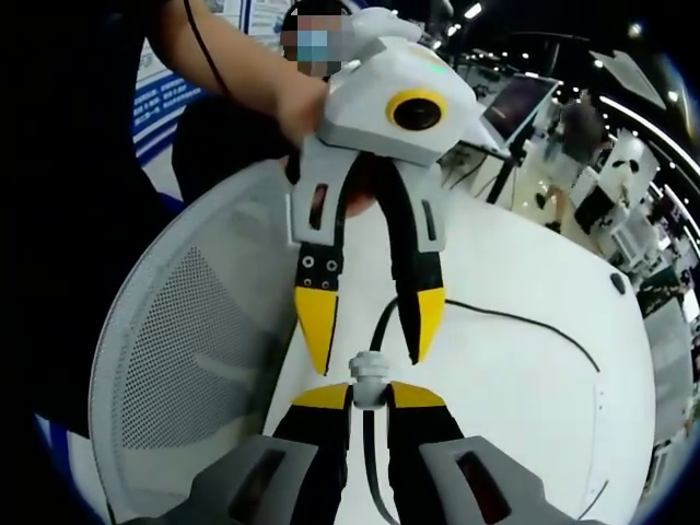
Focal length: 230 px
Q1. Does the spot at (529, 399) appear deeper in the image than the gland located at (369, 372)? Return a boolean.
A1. true

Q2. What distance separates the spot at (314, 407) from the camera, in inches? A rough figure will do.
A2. about 3 inches

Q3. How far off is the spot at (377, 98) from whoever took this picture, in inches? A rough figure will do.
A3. about 3 inches

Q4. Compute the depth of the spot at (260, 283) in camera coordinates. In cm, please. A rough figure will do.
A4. about 27 centimetres

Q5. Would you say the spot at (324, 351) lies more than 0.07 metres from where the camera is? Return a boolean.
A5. true

